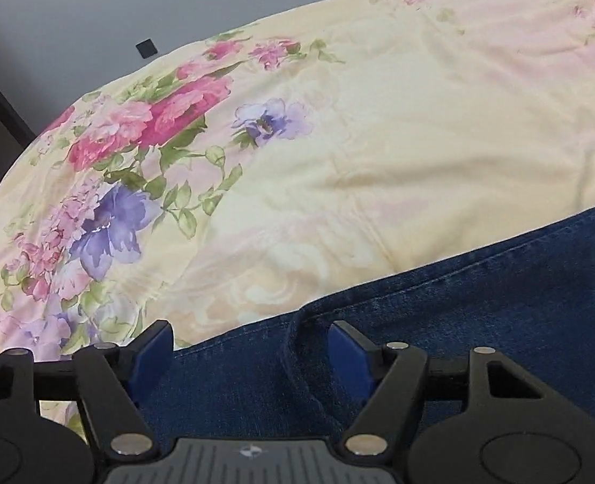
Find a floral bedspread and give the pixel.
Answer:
(382,116)

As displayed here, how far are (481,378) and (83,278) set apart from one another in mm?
352

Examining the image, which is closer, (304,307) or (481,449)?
(481,449)

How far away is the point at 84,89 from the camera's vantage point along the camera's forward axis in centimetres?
175.4

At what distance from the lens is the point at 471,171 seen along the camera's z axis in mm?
300

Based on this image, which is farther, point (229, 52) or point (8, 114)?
point (8, 114)

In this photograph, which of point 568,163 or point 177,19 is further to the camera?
point 177,19

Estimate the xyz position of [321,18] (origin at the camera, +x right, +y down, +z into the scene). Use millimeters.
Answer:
(45, -338, 542)

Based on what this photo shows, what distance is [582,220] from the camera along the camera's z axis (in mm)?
222

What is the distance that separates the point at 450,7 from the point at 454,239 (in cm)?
39.4

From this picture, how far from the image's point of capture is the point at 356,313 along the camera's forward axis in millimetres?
252

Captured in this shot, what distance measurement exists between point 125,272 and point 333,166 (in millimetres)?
205

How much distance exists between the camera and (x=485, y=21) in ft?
1.385

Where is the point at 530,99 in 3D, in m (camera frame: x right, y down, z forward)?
(0.233, -0.136, 0.327)

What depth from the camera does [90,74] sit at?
1686 mm

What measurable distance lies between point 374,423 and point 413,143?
30.1 centimetres

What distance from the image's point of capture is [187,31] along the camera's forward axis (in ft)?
5.135

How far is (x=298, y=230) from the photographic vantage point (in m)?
0.304
